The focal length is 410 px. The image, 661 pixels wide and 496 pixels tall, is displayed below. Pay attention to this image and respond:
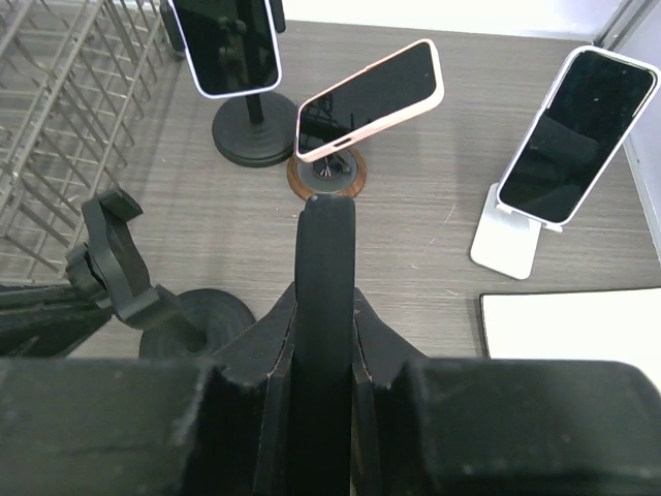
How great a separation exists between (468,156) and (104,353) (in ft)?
1.499

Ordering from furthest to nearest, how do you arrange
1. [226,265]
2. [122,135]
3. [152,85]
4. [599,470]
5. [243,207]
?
[152,85] → [122,135] → [243,207] → [226,265] → [599,470]

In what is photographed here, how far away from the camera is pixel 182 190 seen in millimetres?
462

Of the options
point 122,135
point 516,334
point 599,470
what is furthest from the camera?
point 122,135

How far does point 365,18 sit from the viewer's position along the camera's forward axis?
61.6 centimetres

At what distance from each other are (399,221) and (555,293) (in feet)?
0.579

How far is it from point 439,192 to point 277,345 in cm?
42.0

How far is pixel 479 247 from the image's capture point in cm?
44.0

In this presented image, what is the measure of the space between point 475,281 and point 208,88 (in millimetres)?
324

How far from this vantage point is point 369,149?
1.631 ft

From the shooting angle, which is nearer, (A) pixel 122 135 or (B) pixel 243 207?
(B) pixel 243 207

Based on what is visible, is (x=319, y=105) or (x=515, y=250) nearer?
(x=319, y=105)

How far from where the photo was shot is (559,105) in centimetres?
35.0

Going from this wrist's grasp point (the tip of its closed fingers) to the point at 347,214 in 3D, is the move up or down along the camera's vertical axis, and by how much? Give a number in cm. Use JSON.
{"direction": "up", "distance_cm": 2.6}

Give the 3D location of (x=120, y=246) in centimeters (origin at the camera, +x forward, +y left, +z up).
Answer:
(20.3, 10.7, 0.1)

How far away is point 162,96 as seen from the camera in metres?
0.519

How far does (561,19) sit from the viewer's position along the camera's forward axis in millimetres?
608

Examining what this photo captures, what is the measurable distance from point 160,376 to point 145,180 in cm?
48.6

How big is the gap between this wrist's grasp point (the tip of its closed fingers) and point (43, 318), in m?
0.137

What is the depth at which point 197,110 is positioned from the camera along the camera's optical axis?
513mm

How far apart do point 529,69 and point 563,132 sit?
0.270 metres

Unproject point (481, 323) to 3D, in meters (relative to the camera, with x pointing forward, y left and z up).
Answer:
(0.411, -0.152, -0.078)

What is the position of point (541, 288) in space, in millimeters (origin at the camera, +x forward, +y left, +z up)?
(430, -224, -44)

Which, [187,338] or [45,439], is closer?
[45,439]

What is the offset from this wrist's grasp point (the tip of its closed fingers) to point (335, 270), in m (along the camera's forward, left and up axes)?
(-0.060, -0.003, 0.013)

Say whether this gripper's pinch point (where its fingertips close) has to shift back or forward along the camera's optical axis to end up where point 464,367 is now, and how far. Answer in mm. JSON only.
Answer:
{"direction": "back", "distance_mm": 116}

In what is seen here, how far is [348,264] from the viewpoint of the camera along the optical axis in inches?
3.54
